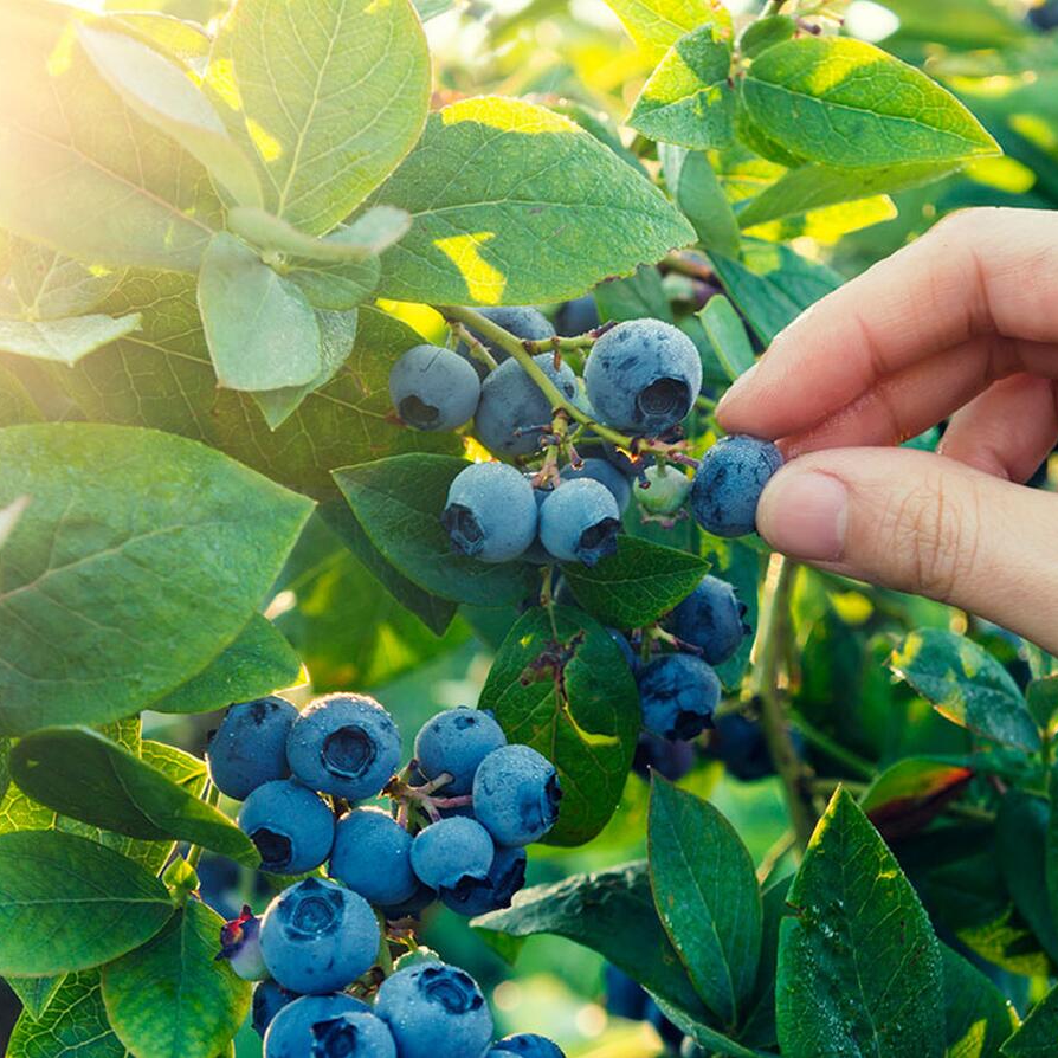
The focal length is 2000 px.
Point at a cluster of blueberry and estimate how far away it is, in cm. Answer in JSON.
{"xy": [574, 473], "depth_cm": 30.0}
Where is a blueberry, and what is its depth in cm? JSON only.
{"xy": [318, 936], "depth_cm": 26.0}
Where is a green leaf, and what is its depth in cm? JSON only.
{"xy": [101, 566], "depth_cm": 24.8}
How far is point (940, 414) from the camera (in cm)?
37.6
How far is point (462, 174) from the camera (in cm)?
28.8
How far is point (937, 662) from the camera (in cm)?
35.4
